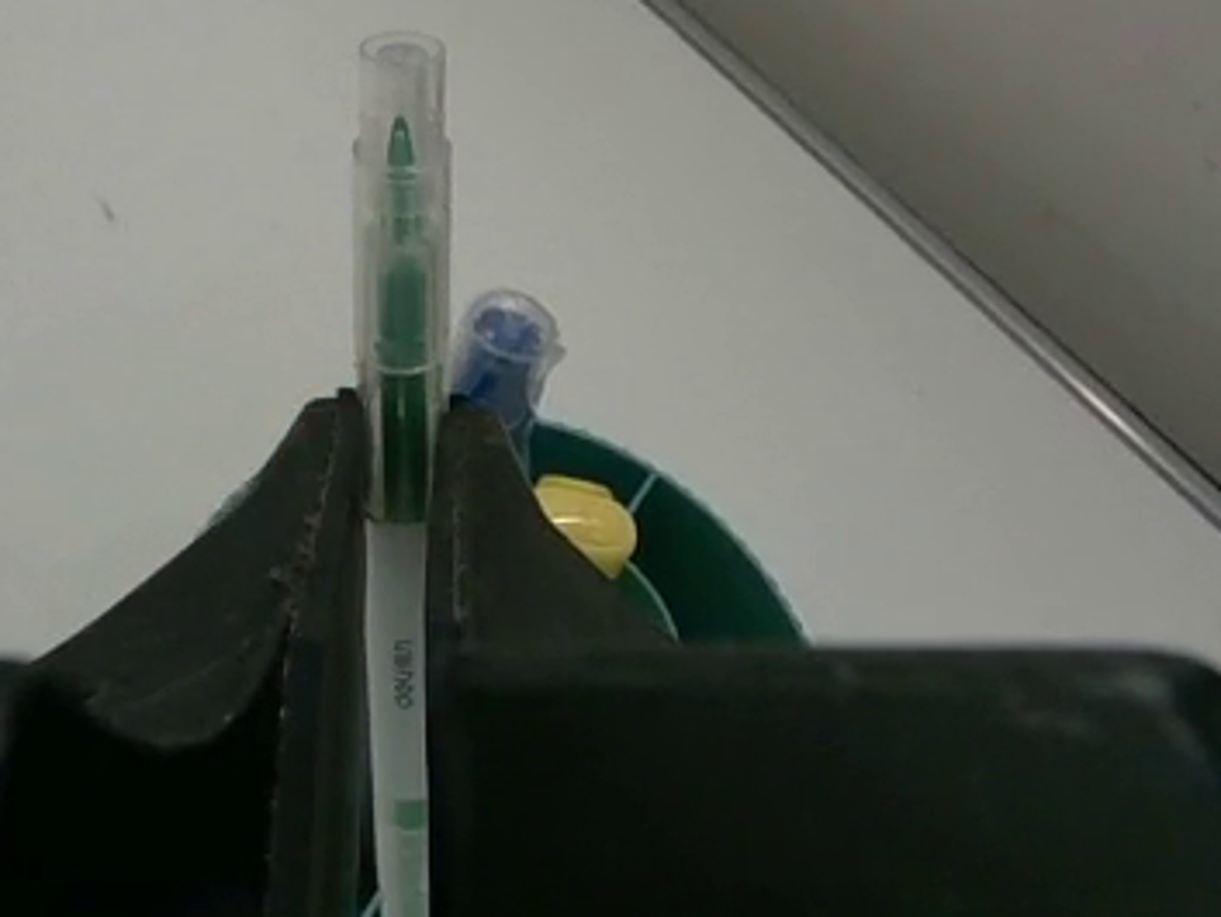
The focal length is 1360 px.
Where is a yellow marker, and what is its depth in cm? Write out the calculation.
Position in the image: (589, 500)
Edge pixels: (549, 475), (630, 556)
Apparent size = √((630 - 549)² + (556 - 475)²) = 115 px
Real size ≈ 2.1 cm
Depth = focal length · real size / apparent size = 1360 · 2.1 / 115 = 24.8 cm
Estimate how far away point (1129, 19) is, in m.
0.520
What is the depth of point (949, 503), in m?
0.465
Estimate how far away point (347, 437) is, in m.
0.134
